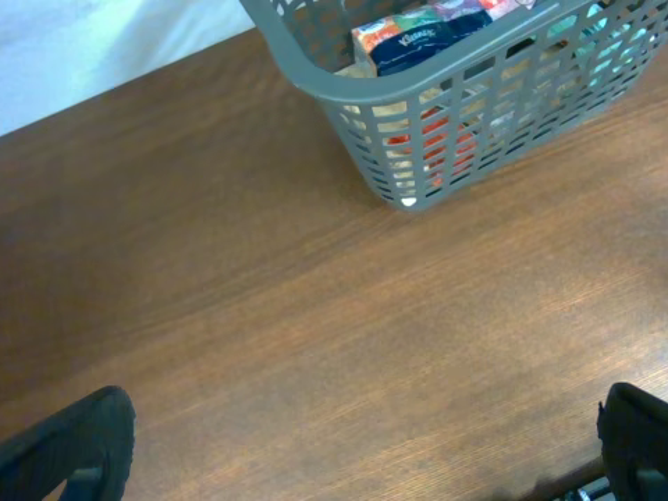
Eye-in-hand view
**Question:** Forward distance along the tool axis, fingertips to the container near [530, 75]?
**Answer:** Roughly 12.8 in.

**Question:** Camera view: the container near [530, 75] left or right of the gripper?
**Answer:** For the container near [530, 75], it's right.

